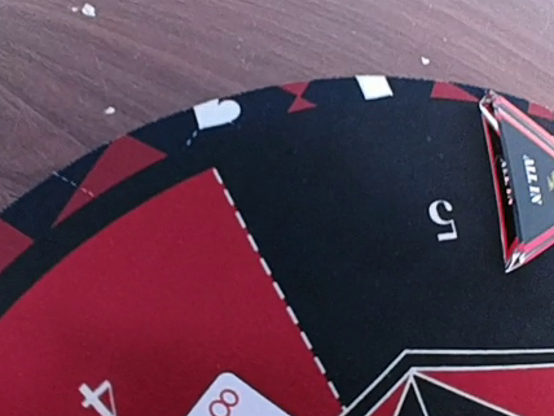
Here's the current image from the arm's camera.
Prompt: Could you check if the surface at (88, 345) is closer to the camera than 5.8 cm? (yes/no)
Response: No

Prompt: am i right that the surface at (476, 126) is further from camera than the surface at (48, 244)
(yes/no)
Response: Yes

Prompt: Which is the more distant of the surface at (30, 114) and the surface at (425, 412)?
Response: Of the surface at (30, 114) and the surface at (425, 412), the more distant from the viewpoint is the surface at (30, 114).

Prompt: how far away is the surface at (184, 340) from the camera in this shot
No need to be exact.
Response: The camera is separated from the surface at (184, 340) by 11 cm.

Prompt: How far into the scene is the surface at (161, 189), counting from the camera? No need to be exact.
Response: From where the picture was taken, the surface at (161, 189) is about 12 cm away.

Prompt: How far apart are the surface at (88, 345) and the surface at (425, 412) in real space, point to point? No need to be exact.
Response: The actual distance between the surface at (88, 345) and the surface at (425, 412) is close to 9 cm.

